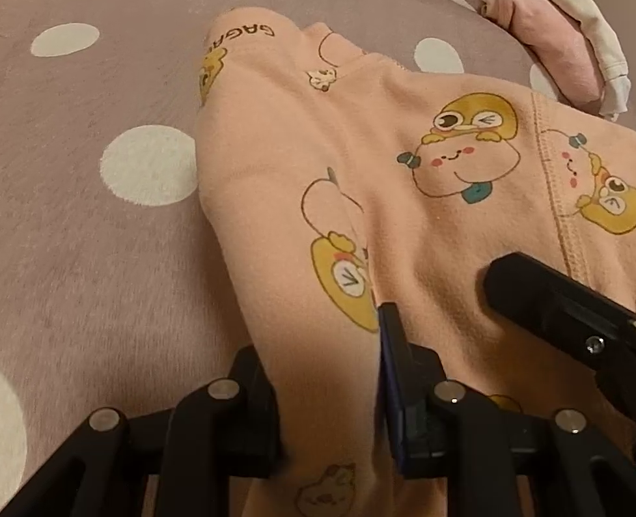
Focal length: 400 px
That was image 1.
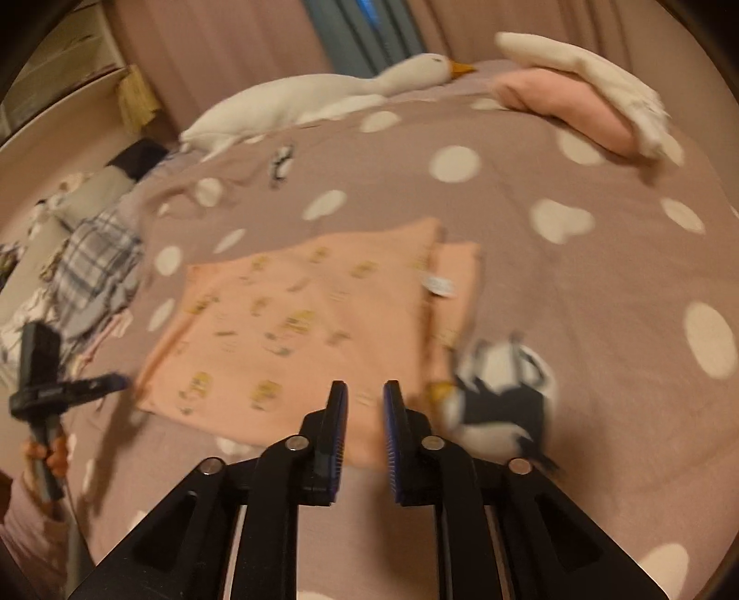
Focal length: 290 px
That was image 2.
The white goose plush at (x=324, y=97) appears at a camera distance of 0.528 m.
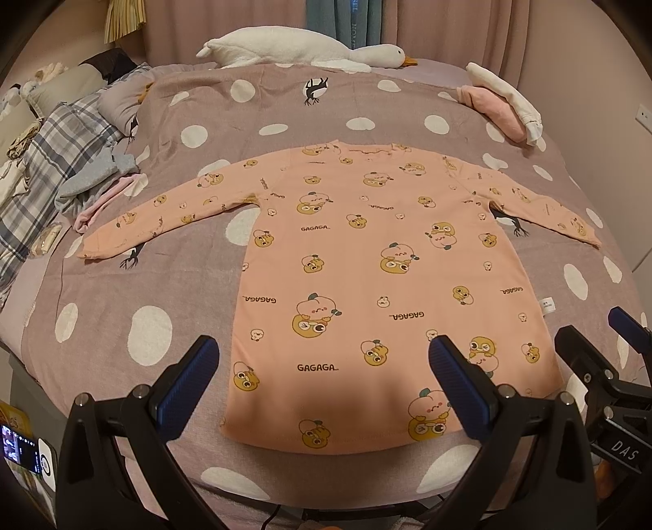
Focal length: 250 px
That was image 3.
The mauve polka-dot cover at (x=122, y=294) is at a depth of 0.240 m.
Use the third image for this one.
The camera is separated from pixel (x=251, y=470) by 0.141 m.
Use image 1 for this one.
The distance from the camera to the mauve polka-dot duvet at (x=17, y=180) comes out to 0.180 m.
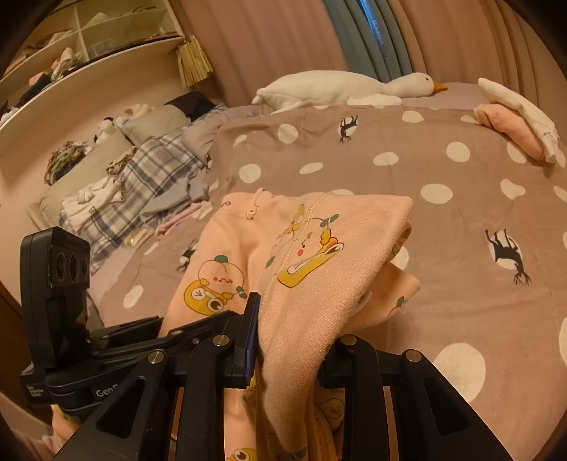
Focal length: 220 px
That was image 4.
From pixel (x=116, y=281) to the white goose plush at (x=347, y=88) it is 0.983 m.
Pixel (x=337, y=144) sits 0.562 m from the camera.
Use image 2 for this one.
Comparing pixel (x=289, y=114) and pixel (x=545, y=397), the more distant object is pixel (x=289, y=114).
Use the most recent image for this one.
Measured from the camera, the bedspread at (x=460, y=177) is 0.318 m away.
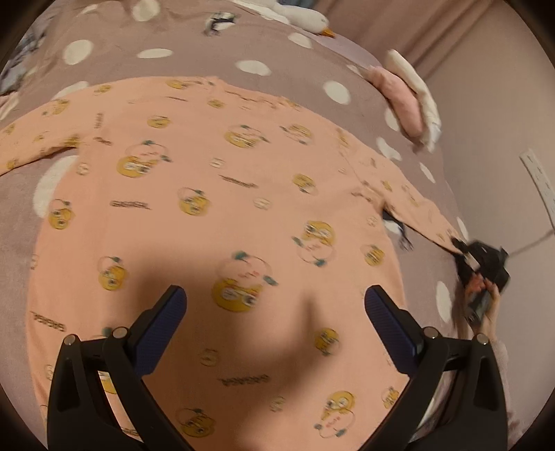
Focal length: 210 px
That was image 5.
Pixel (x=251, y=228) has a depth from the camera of 0.171 m.
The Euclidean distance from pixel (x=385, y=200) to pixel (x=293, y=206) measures 0.154 m.
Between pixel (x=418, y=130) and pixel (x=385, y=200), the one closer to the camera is pixel (x=385, y=200).
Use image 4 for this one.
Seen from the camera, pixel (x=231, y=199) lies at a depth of 0.194 m.
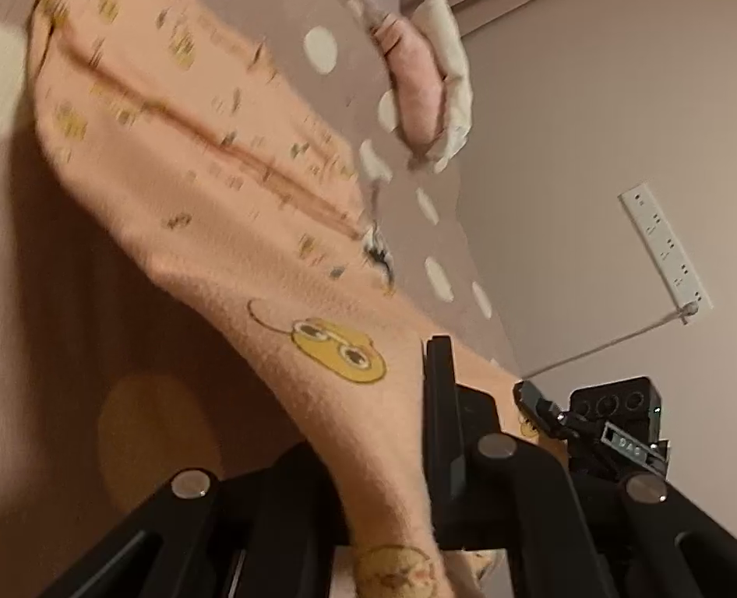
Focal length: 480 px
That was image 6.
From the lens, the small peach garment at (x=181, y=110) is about 0.292 m away.
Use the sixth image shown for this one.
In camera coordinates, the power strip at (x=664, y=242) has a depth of 1.092 m.
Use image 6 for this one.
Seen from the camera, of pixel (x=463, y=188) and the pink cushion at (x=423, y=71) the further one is pixel (x=463, y=188).
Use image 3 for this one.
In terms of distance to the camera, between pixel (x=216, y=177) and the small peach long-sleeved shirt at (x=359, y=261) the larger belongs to pixel (x=216, y=177).
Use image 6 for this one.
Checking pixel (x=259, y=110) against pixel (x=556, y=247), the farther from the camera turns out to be pixel (x=556, y=247).
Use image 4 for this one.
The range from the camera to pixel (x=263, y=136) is 0.647 m.
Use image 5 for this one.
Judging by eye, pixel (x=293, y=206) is 0.200 m from the camera.
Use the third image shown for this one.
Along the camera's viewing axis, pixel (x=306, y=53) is 0.556 m out.
